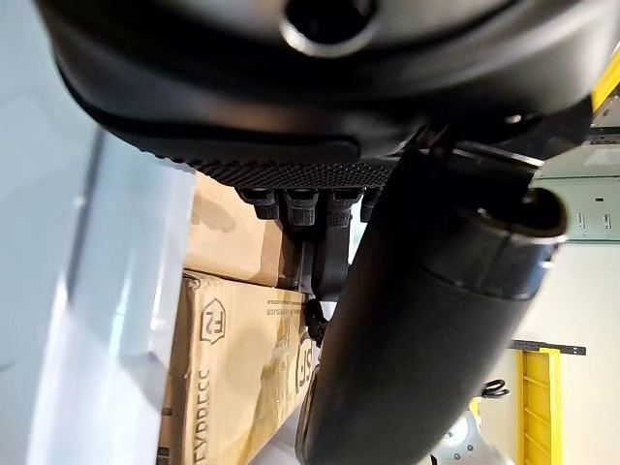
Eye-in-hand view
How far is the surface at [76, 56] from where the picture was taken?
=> roughly 4.7 cm
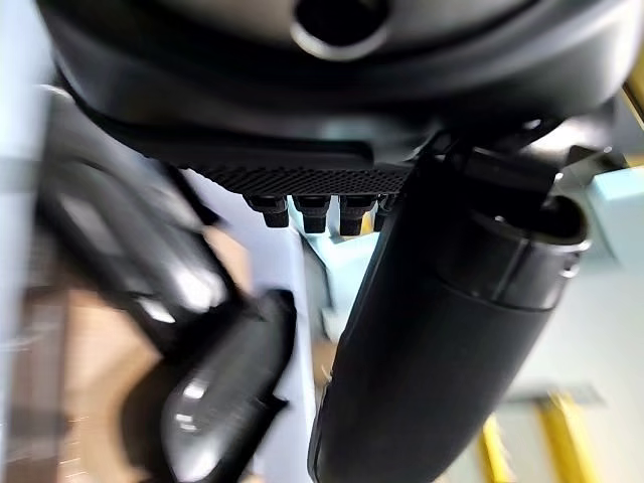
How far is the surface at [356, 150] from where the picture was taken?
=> roughly 5.6 cm
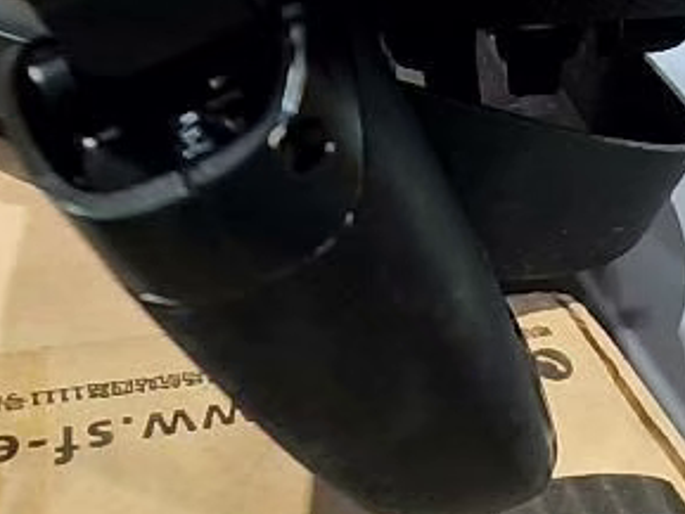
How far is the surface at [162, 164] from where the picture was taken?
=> roughly 6.1 cm
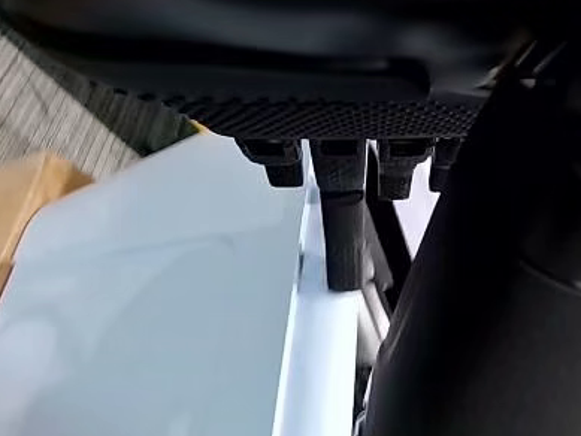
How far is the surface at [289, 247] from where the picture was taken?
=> roughly 21.1 cm
